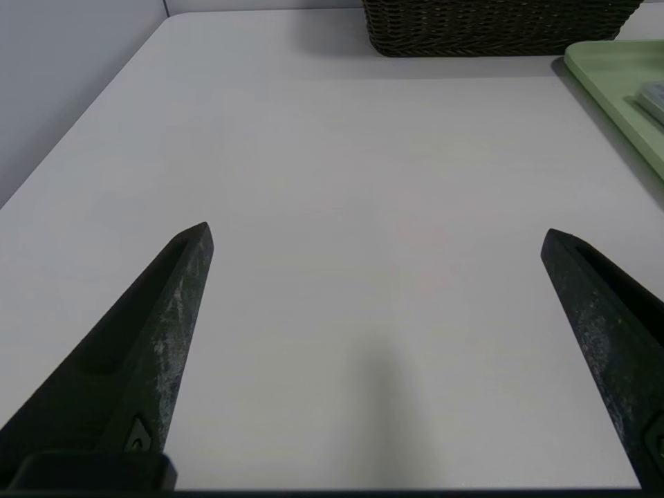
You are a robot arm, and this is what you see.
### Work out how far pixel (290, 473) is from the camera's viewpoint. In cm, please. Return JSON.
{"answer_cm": 16.7}

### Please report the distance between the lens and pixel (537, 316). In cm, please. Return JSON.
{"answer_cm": 21.2}

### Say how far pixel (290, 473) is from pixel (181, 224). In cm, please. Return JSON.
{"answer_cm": 16.5}

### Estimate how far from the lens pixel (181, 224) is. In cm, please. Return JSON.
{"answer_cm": 27.4}

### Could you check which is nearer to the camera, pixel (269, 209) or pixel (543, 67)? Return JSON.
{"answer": "pixel (269, 209)"}

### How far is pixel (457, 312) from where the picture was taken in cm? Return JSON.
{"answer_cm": 21.6}

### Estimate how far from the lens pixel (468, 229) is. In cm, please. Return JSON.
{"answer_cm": 25.7}

